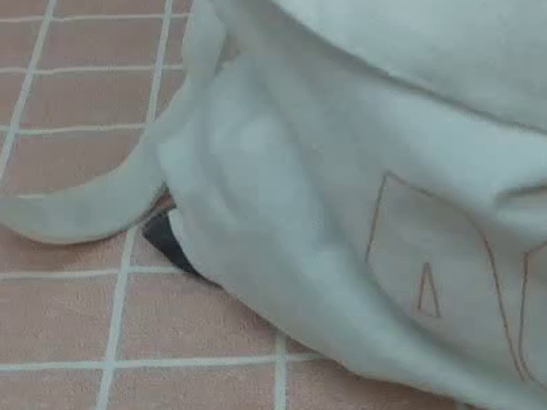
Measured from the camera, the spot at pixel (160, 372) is 33.3 centimeters away.
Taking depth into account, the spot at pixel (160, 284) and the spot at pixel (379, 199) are 12.1 centimeters apart.
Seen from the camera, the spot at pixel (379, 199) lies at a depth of 25.6 centimeters.
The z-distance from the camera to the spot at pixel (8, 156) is 41.9 centimeters.
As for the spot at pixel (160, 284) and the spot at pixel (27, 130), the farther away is the spot at pixel (27, 130).
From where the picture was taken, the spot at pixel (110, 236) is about 38.0 centimeters away.
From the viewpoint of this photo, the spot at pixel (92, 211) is 37.4 centimeters away.
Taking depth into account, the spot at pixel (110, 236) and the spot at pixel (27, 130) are 7.0 centimeters apart.
